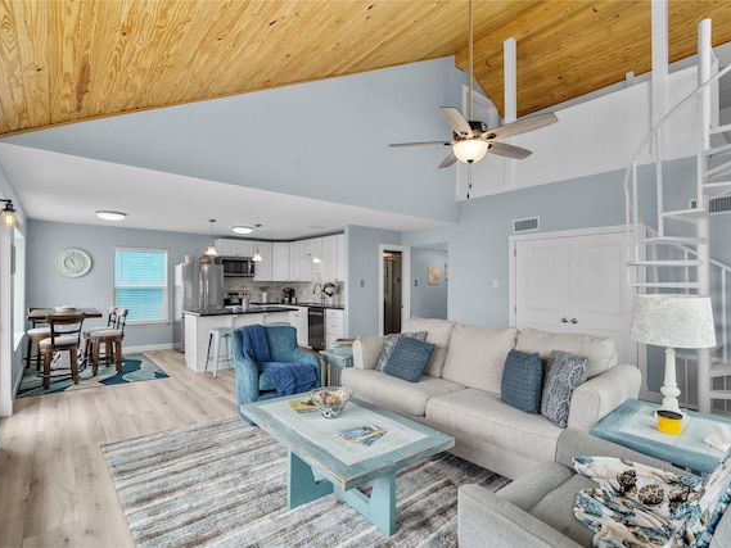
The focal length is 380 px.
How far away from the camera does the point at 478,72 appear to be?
6.02 metres

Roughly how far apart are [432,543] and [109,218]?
582 cm

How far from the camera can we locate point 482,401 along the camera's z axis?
2789 mm

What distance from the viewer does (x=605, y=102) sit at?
14.6 feet

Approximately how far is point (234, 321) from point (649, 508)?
215 inches

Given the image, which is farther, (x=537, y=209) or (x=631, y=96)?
(x=537, y=209)

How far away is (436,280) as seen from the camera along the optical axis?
8199mm

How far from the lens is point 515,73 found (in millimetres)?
5234

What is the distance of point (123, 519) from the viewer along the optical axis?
88.2 inches

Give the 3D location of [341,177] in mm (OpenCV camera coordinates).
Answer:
(-293, -1175, 4690)

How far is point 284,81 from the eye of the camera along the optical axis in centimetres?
398

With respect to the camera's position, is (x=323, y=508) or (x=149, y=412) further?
(x=149, y=412)

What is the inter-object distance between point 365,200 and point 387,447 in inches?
137

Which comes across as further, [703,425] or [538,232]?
[538,232]

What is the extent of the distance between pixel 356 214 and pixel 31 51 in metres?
3.97

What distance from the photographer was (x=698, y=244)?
3327 mm

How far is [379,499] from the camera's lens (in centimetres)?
209

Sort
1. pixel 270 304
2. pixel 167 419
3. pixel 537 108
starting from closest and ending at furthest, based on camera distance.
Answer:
pixel 167 419, pixel 537 108, pixel 270 304

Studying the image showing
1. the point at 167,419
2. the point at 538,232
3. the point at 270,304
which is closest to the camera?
the point at 167,419

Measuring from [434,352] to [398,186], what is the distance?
2.67 m

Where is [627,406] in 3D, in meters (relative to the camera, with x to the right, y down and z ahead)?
(1.69, 0.85, 2.44)

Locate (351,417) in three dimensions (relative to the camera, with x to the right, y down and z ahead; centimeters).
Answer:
(-9, 92, 246)

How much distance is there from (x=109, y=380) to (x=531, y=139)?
646 centimetres
